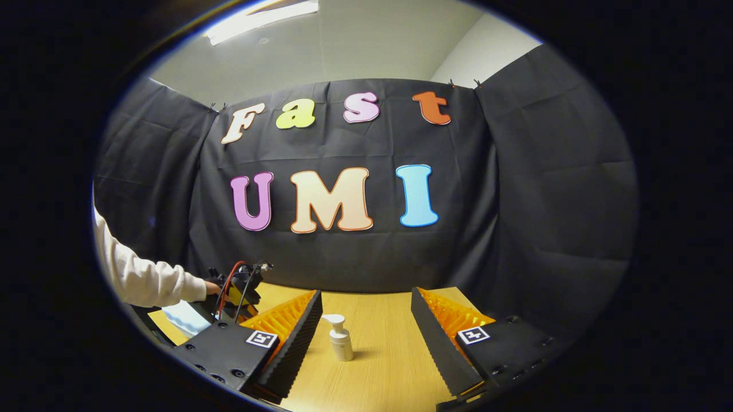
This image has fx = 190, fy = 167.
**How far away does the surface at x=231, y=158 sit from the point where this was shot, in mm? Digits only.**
853

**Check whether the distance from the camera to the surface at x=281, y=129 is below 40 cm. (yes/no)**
no

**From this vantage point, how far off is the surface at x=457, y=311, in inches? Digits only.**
3.7

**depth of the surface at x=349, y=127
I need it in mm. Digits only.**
880

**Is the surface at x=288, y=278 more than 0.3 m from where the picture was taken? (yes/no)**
yes

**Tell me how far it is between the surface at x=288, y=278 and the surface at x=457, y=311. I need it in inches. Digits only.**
34.6

